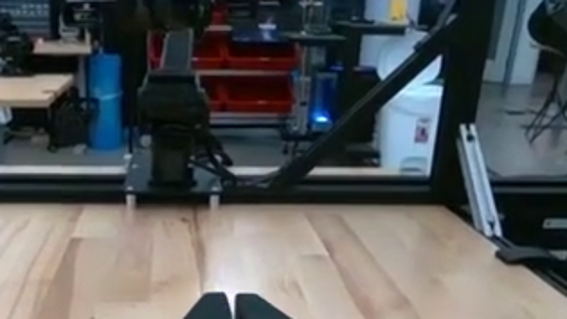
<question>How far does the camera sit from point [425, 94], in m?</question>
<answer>4.077 metres</answer>
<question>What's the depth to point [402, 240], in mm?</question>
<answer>681 millimetres</answer>
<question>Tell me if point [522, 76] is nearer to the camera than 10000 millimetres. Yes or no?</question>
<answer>yes</answer>
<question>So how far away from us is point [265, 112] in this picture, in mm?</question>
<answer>4968 millimetres</answer>
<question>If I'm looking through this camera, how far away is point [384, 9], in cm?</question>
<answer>424.1 centimetres</answer>
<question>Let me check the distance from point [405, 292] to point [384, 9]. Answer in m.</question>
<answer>3.893 metres</answer>
